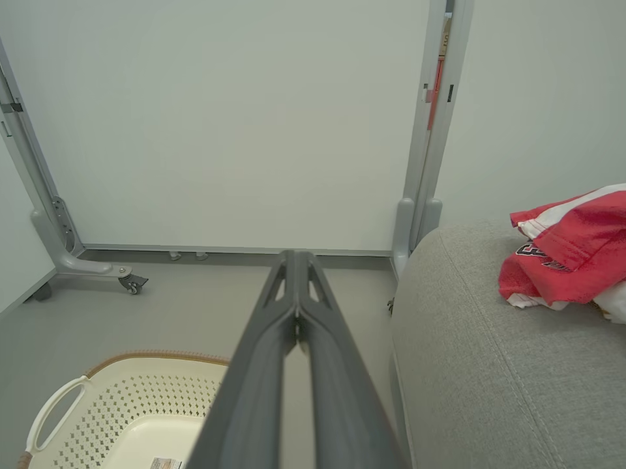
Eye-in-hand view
* **distance from the surface at (4,451) to the basket near (128,411):** 23.3 cm
